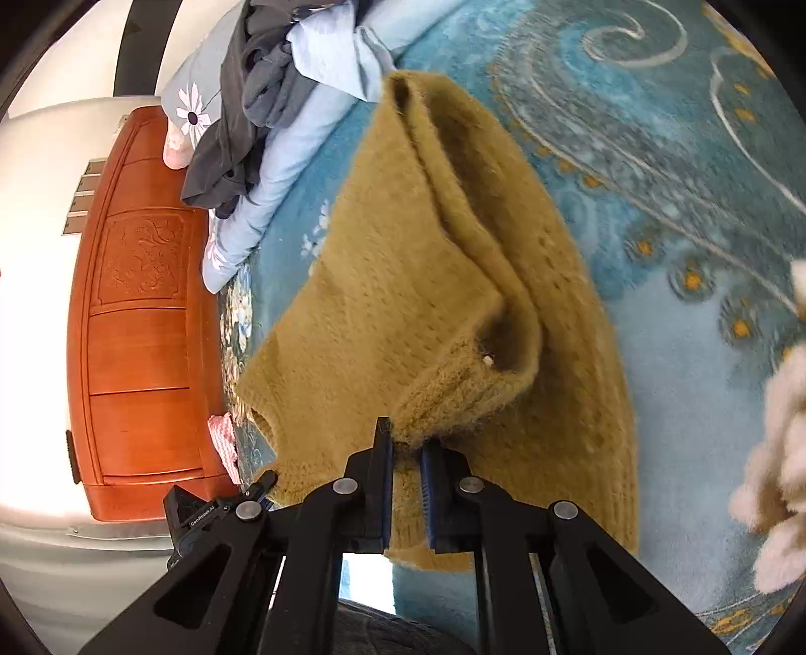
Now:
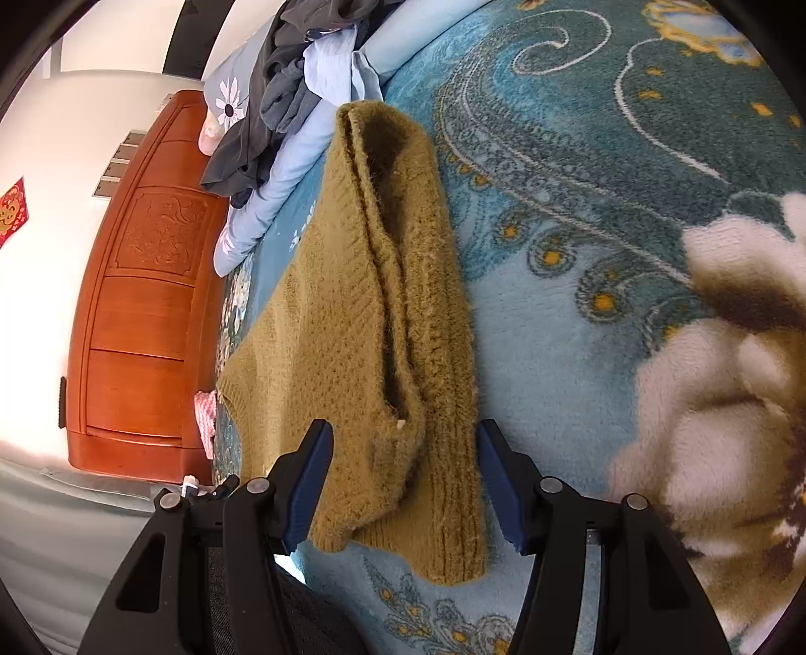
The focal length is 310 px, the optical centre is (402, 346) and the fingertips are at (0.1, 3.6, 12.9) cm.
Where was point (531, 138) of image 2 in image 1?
[641, 140]
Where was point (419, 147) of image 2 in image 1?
[492, 128]
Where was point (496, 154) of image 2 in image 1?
[603, 153]
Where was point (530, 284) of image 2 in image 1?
[676, 309]
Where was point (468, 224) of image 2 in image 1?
[589, 232]
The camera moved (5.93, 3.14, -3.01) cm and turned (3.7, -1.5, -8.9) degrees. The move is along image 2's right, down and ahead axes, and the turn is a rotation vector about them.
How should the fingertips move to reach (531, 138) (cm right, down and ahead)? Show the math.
Same point in image 1: (641, 140)
Lens distortion: too large to triangulate
Depth ≈ 11.4 cm
Right of the camera ≈ 6.2 cm
Down from the camera ≈ -9.9 cm
From the fingertips = (right, down, depth) − fingertips = (6.2, -9.9, 11.4) − (0.1, 3.6, 12.9) = (6.1, -13.5, -1.5) cm
Between the fingers? no
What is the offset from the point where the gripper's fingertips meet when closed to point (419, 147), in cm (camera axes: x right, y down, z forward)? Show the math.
Same point in image 1: (492, 128)
Lens distortion: too large to triangulate
Depth ≈ 16.0 cm
Right of the camera ≈ 1.0 cm
Down from the camera ≈ -12.1 cm
From the fingertips = (right, down, depth) − fingertips = (1.0, -12.1, 16.0) − (0.1, 3.6, 12.9) = (0.9, -15.7, 3.1) cm
Between the fingers? no
